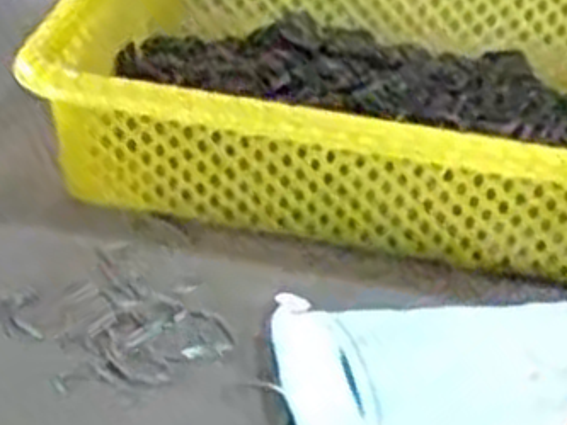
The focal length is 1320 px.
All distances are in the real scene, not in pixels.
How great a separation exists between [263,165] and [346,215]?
53mm

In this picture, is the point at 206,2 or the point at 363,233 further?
the point at 206,2

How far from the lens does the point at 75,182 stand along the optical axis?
2.324 ft

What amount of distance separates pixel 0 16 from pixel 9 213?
8.55 inches

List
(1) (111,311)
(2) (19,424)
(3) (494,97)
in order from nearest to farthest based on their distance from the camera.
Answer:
(2) (19,424), (1) (111,311), (3) (494,97)

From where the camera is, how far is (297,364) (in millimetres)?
605

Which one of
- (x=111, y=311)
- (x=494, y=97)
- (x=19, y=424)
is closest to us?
(x=19, y=424)

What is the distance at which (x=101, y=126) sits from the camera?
67.9 cm

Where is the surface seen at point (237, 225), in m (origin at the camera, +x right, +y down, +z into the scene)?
(-0.025, 0.007, 0.709)

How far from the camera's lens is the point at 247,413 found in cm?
59.3

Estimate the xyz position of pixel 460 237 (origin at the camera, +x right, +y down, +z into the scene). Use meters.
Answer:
(0.091, 0.013, 0.683)

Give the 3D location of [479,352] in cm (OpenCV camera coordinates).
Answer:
(8.7, 6.3, 59.4)

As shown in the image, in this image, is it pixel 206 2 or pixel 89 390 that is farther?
pixel 206 2

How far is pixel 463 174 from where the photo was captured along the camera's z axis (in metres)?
0.66

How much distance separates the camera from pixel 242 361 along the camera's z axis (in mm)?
620

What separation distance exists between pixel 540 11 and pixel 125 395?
1.344 ft

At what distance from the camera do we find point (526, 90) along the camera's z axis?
32.74 inches

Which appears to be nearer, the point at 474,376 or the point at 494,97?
the point at 474,376

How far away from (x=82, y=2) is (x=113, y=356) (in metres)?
0.23

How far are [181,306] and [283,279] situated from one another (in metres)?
0.06

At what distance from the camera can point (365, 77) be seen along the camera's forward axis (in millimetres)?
825

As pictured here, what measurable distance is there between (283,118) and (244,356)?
0.393ft

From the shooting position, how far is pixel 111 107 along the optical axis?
2.209ft
